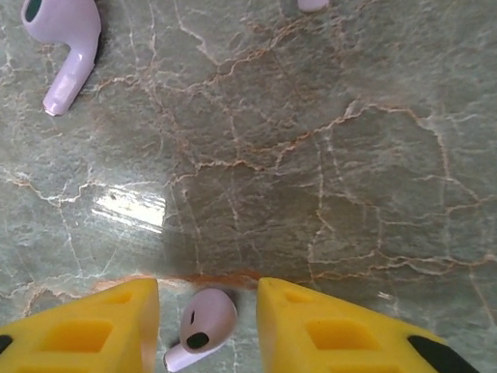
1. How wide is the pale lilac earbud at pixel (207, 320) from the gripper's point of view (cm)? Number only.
1.1
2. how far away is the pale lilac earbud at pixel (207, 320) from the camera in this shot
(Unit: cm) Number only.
8.8
